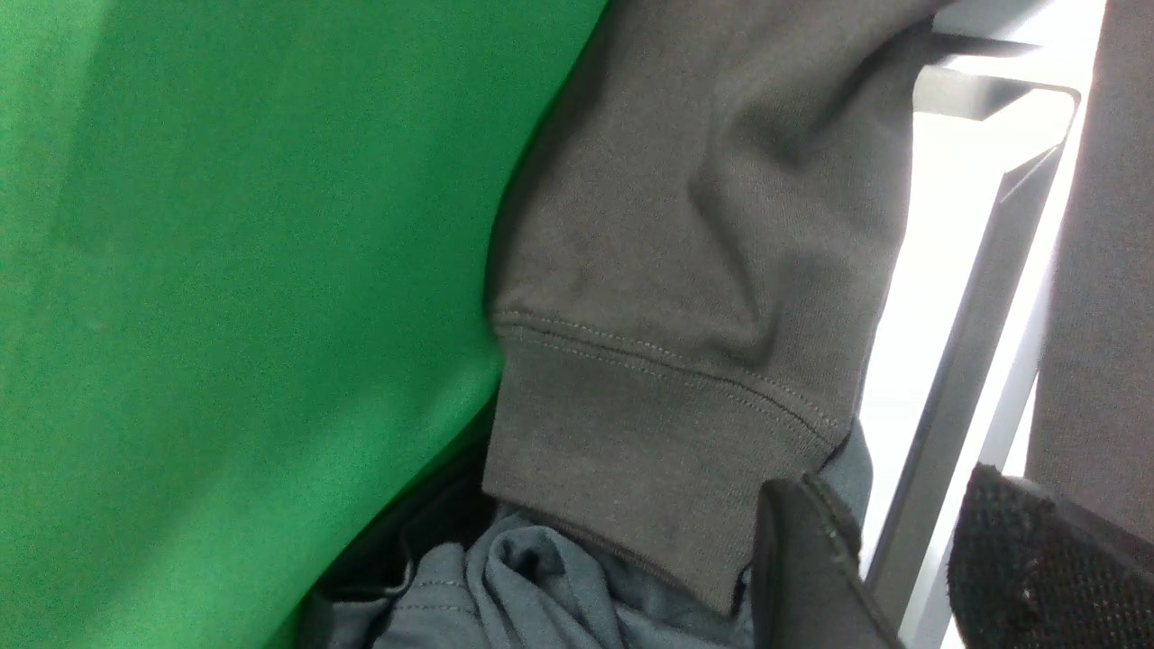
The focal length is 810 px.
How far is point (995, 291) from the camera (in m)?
0.201
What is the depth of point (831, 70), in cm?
20.8
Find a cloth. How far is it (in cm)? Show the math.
Position in the image: (699, 231)
Endpoints: (499, 218), (877, 319)
Apparent span = sqrt((877 - 499)**2 + (319 - 218)**2) = 391 px
Physical span ~ 10.5 cm
Distance from the camera = focal length * physical span / apparent span = 810 * 10.5 / 391 = 21.8 cm
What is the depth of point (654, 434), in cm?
22.5
